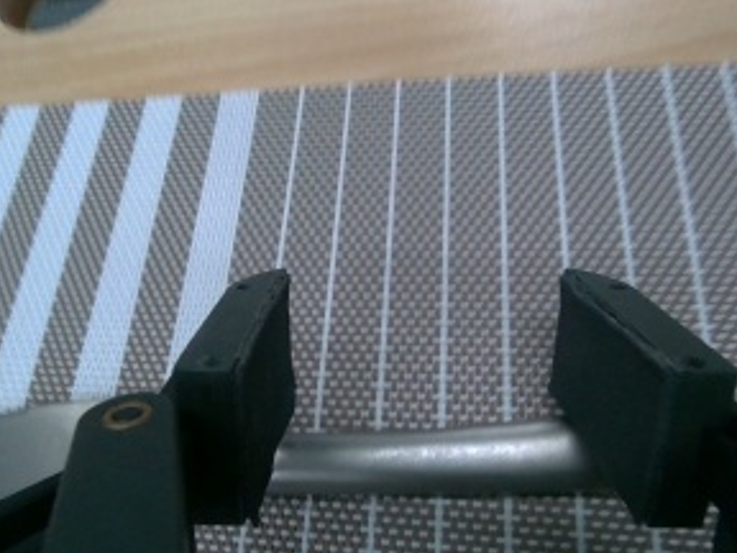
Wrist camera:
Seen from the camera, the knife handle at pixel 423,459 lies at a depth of 105mm.
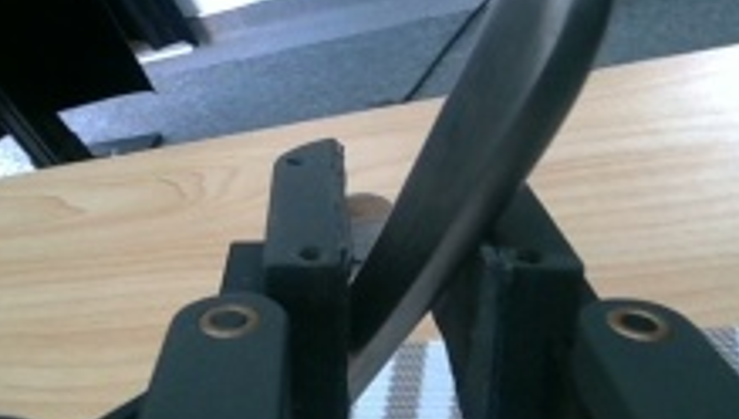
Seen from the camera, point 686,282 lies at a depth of 242mm.
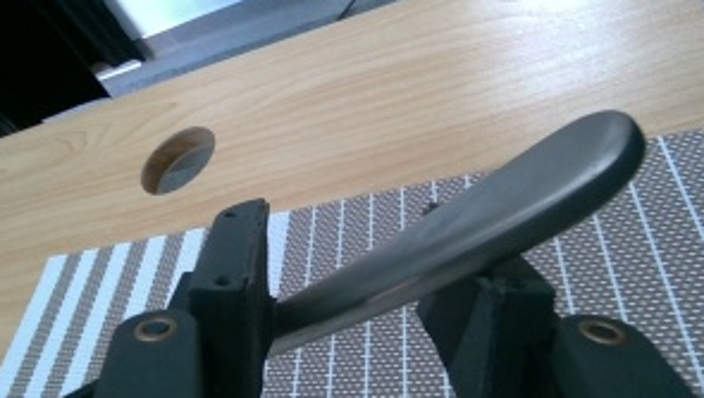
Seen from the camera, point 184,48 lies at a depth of 1827mm.
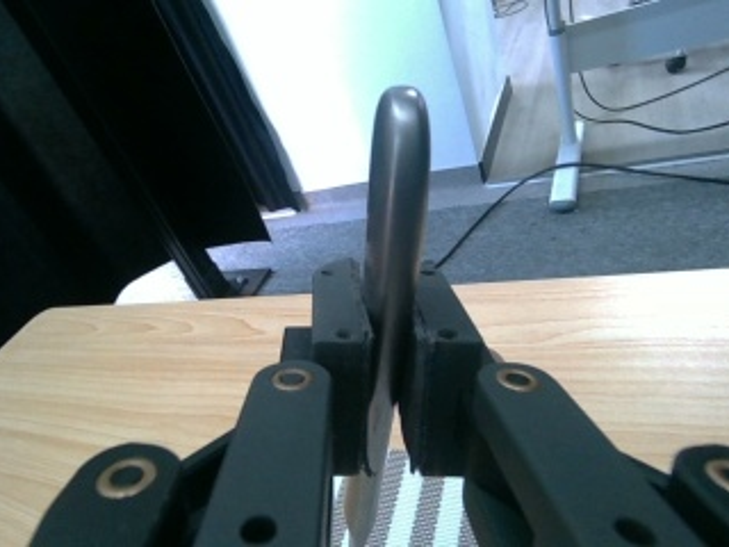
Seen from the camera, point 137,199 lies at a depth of 1460mm.
